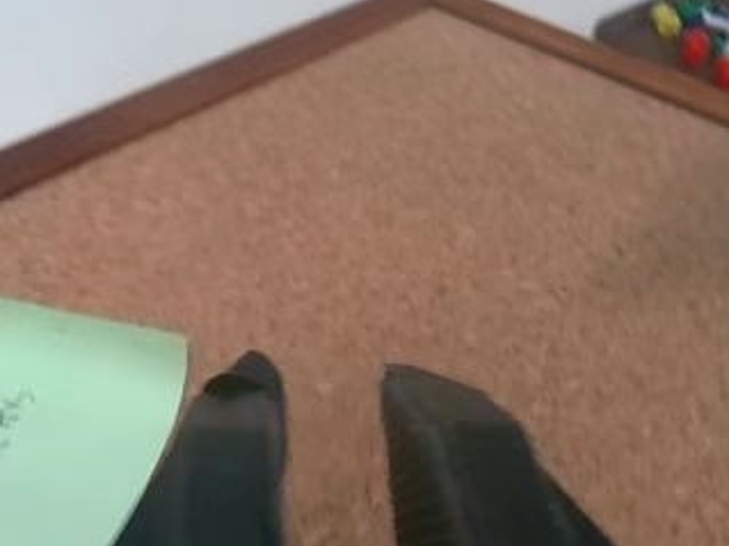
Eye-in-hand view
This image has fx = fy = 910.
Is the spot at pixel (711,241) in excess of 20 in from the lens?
nope
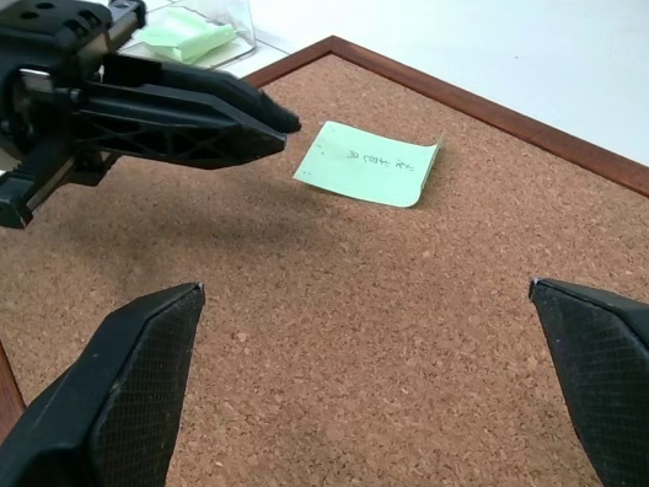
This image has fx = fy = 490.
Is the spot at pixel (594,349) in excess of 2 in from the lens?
yep
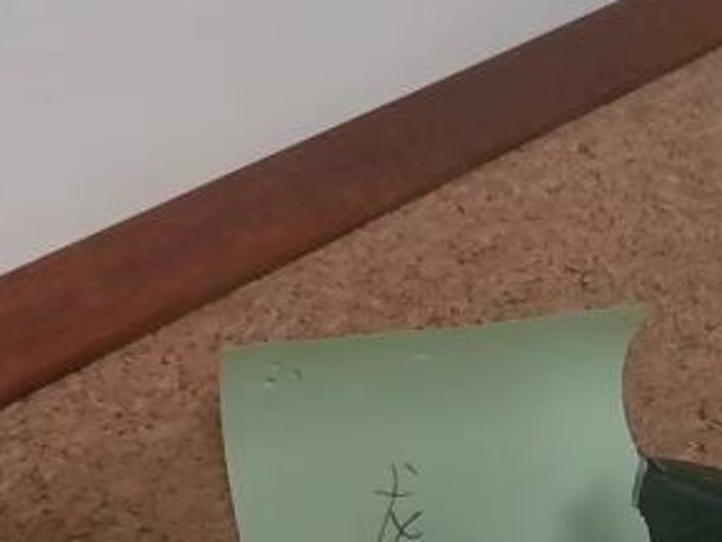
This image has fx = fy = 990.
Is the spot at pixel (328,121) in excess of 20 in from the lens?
nope
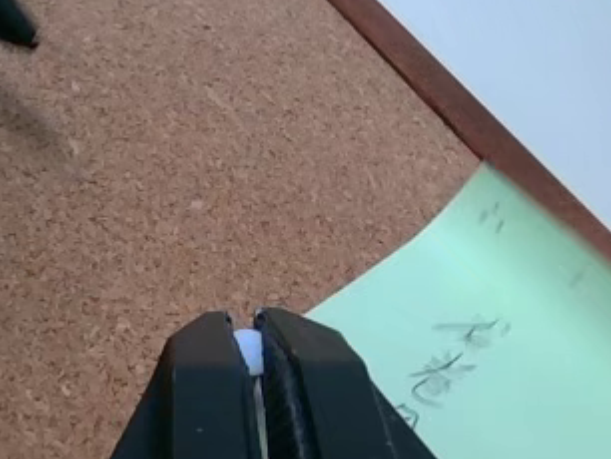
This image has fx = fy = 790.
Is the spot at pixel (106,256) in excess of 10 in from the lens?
nope
